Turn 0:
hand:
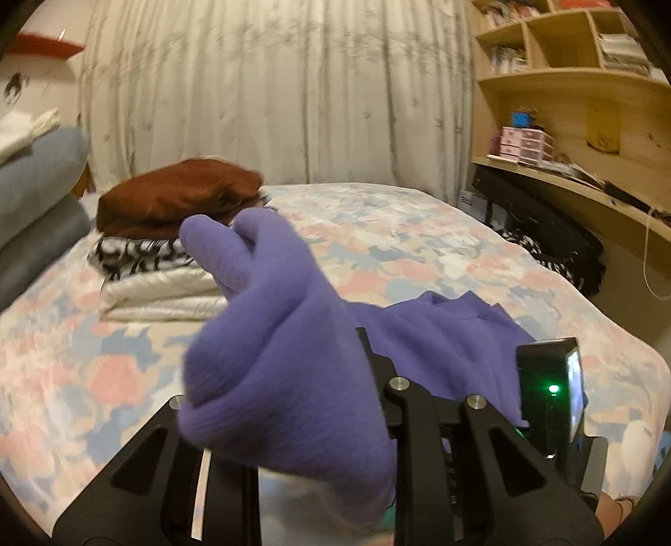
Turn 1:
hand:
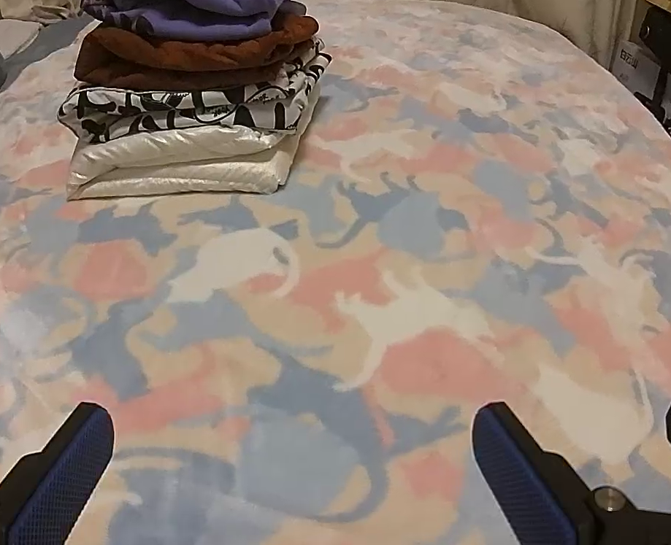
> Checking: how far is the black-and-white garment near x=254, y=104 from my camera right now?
Maybe 19.4 inches.
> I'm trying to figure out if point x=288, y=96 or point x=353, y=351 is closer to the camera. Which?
Point x=353, y=351 is nearer the lens.
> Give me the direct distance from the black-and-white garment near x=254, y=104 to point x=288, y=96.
1.6 inches
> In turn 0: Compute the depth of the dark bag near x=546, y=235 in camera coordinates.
33.8 inches.
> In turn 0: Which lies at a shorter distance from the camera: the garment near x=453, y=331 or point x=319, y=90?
The nearer one is the garment near x=453, y=331.
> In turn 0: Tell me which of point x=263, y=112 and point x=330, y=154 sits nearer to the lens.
Point x=263, y=112 is closer.
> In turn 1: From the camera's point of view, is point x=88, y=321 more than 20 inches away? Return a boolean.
False
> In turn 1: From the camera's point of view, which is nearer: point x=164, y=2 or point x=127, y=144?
point x=164, y=2
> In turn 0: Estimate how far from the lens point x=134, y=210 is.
Estimated at 11.5 inches.
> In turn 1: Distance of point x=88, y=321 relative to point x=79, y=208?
About 7.9 inches apart.
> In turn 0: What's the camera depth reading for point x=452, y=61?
Its depth is about 43.2 inches.
